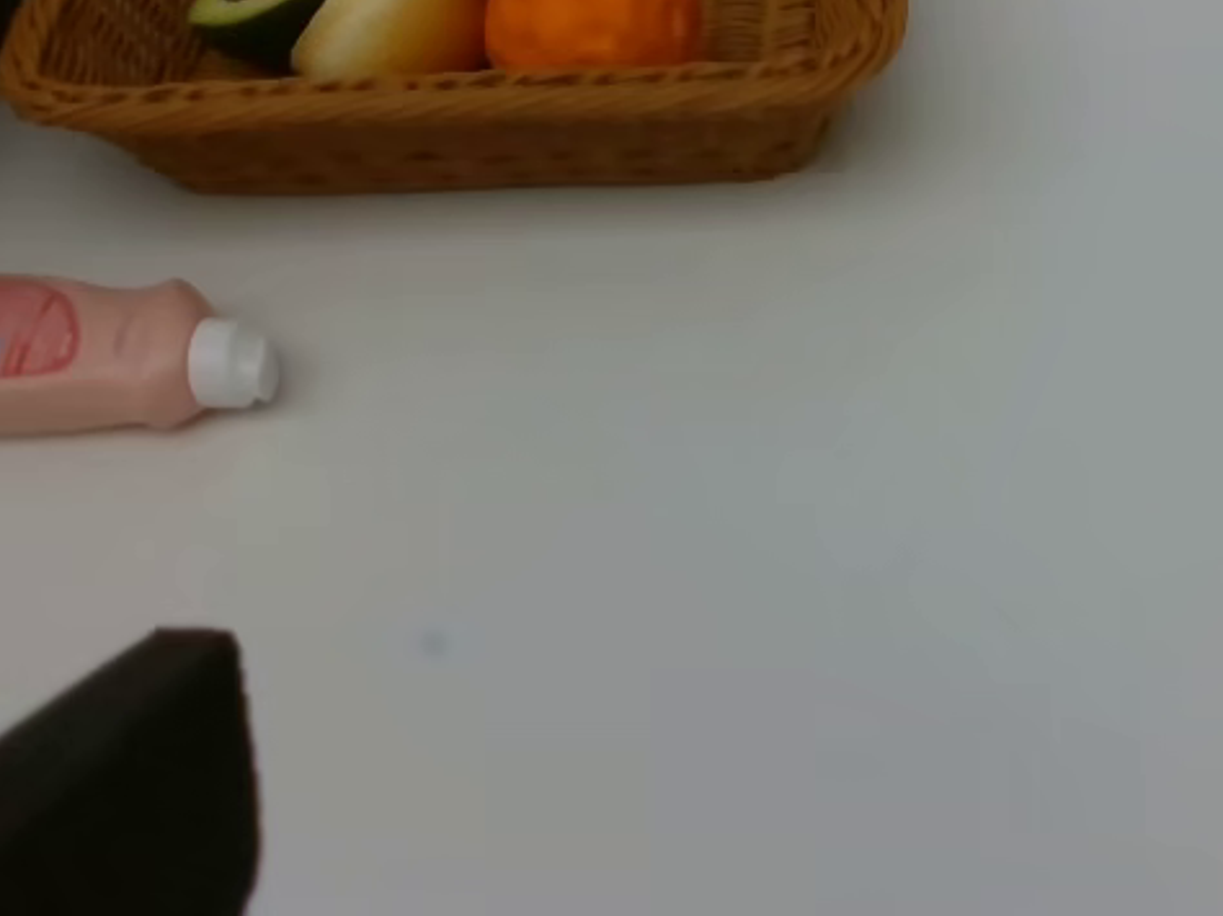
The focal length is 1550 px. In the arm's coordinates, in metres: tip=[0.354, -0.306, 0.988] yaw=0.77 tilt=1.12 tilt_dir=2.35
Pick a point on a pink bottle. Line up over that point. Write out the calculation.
Pink bottle: at (83, 359)
Where the gripper would land: below the picture
Gap right in the picture ≈ -0.221 m
Gap up in the picture ≈ 0.238 m
Picture right, in the arm's axes = (cos(yaw), sin(yaw)) = (cos(0.77), sin(0.77)) = (0.718, 0.696)
Picture up, in the arm's axes = (-sin(yaw), cos(yaw)) = (-0.696, 0.718)
Move = gap right × picture right + gap up × picture up = -0.221 × (0.718, 0.696) + 0.238 × (-0.696, 0.718) = (-0.324, 0.017) m
Target = tip + move = (0.354, -0.306) + (-0.324, 0.017) = (0.030, -0.289) m
Length of the move = √((-0.324)² + 0.017²) = 0.324 m
Lined up before the move (within 0.02 m)? 0.324 ≥ 0.02, so no
